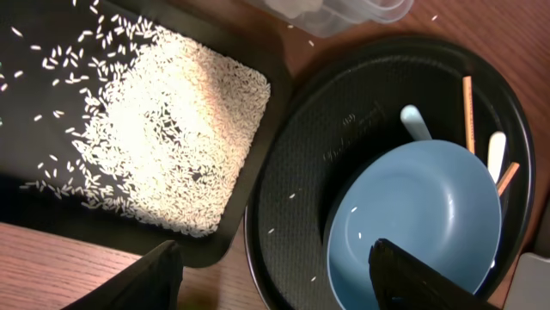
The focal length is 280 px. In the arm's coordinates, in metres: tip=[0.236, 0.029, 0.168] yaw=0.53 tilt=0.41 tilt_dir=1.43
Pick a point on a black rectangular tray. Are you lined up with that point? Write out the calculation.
Black rectangular tray: pixel (35, 180)
Where the gripper would land: (227, 167)
Gap right in the picture ≈ -0.155 m
Gap up in the picture ≈ -0.005 m
Picture right, in the arm's axes = (cos(yaw), sin(yaw)) = (cos(0.53), sin(0.53)) = (0.863, 0.506)
Picture up, in the arm's axes = (-sin(yaw), cos(yaw)) = (-0.506, 0.863)
Move = gap right * picture right + gap up * picture up = -0.155 * (0.863, 0.506) + (-0.005) * (-0.506, 0.863) = (-0.131, -0.083) m
Goal = tip + move = (0.236, 0.029) + (-0.131, -0.083) = (0.105, -0.054) m
Distance to move = sqrt((-0.131)^2 + (-0.083)^2) = 0.155 m
Lined up (within 0.02 m)? 0.155 >= 0.02, so no
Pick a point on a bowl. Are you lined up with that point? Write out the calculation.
Bowl: pixel (412, 225)
Where the gripper would land: (227, 167)
Gap right in the picture ≈ 0.213 m
Gap up in the picture ≈ -0.076 m
Picture right, in the arm's axes = (cos(yaw), sin(yaw)) = (cos(0.53), sin(0.53)) = (0.863, 0.506)
Picture up, in the arm's axes = (-sin(yaw), cos(yaw)) = (-0.506, 0.863)
Move = gap right * picture right + gap up * picture up = 0.213 * (0.863, 0.506) + (-0.076) * (-0.506, 0.863) = (0.222, 0.042) m
Goal = tip + move = (0.236, 0.029) + (0.222, 0.042) = (0.458, 0.071) m
Distance to move = sqrt(0.222^2 + 0.042^2) = 0.226 m
Lined up (within 0.02 m)? 0.226 >= 0.02, so no
